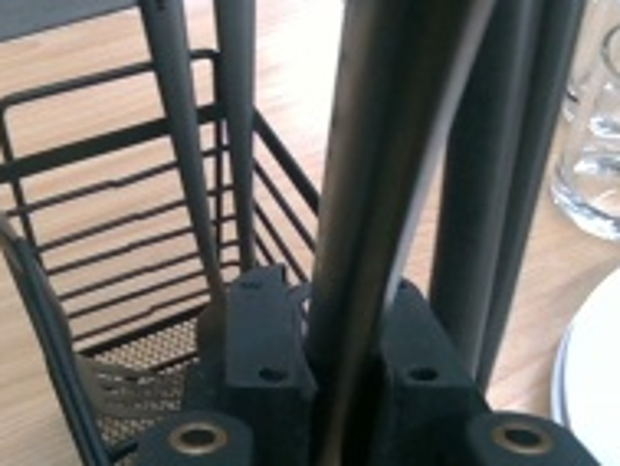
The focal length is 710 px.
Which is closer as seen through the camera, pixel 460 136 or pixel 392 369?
pixel 392 369

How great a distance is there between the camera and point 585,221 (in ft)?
1.224

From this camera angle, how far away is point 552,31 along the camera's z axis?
116 millimetres

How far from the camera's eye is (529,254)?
36.5cm

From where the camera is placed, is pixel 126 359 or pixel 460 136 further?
pixel 126 359

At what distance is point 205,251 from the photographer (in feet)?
0.711

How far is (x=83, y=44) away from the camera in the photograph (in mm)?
452

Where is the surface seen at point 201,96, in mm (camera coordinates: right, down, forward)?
(-66, -81, 429)

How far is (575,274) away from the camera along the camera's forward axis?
359 mm

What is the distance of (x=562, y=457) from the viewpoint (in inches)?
2.74

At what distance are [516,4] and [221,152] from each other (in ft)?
0.428

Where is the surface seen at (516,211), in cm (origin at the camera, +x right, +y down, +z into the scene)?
(3.5, -0.3, 12.8)

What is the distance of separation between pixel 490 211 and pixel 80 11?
1572 millimetres

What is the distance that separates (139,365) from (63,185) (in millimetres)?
131

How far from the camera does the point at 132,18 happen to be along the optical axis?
0.476m

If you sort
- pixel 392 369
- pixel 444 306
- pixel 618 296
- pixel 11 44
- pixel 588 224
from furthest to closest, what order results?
pixel 11 44
pixel 588 224
pixel 618 296
pixel 444 306
pixel 392 369

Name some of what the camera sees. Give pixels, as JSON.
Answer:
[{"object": "black wire cutlery basket", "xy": [109, 205]}]

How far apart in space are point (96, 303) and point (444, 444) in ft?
0.879
